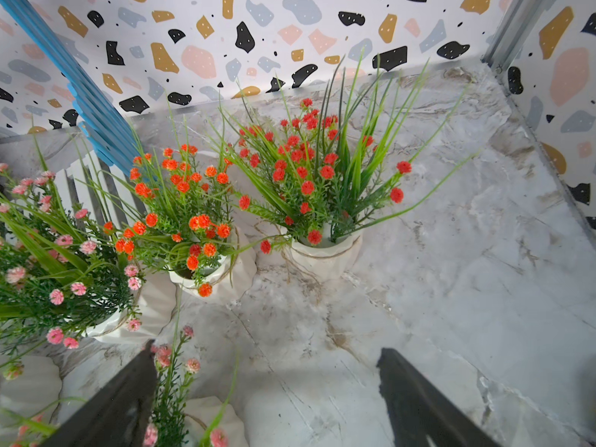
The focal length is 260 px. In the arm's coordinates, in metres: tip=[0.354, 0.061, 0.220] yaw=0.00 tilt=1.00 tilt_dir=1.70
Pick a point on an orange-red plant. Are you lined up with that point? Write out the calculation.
Orange-red plant: at (311, 181)
Where the gripper would land if it went straight down: (309, 372)
Gap right in the picture ≈ 0.021 m
Gap up in the picture ≈ 0.105 m
Picture right, in the arm's axes = (cos(yaw), sin(yaw)) = (cos(0.00), sin(0.00)) = (1.000, 0.000)
Picture up, in the arm's axes = (-sin(yaw), cos(yaw)) = (0.000, 1.000)
Move = gap right · picture right + gap up · picture up = 0.021 · (1.000, 0.000) + 0.105 · (0.000, 1.000) = (0.021, 0.105) m
Goal = tip + move = (0.354, 0.061) + (0.021, 0.105) = (0.375, 0.166) m
Length of the move = √(0.021² + 0.105²) = 0.107 m
Lined up (within 0.02 m)? 0.107 ≥ 0.02, so no
